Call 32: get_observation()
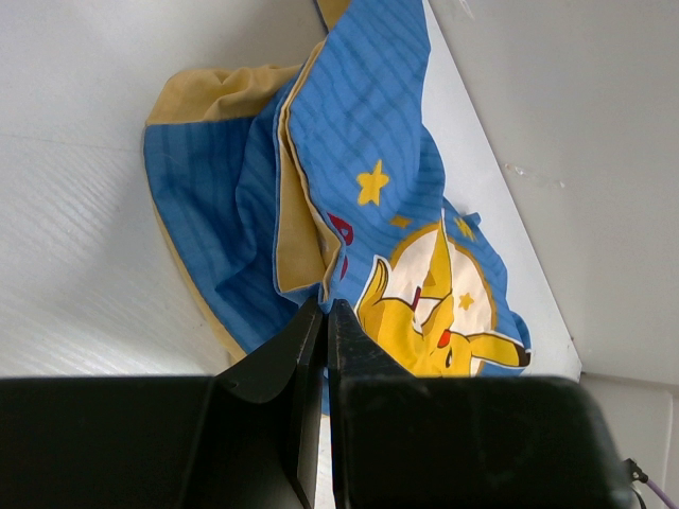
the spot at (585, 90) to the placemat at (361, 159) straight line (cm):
30.8
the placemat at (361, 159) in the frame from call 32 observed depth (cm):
23.0
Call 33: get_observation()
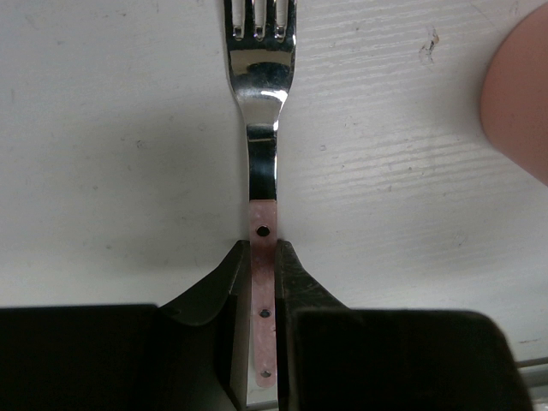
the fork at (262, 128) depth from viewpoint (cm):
12.3
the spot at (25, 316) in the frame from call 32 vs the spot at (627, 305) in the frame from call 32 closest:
spot at (25, 316) in the frame from call 32
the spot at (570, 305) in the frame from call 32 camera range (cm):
69.7
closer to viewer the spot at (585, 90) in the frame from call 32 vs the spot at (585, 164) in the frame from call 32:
spot at (585, 90) in the frame from call 32
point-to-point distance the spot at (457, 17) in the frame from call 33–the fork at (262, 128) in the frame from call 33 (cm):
7.7
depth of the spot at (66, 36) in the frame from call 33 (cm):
11.0
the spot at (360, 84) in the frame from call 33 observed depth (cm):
12.2
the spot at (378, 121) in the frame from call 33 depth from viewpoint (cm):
12.9
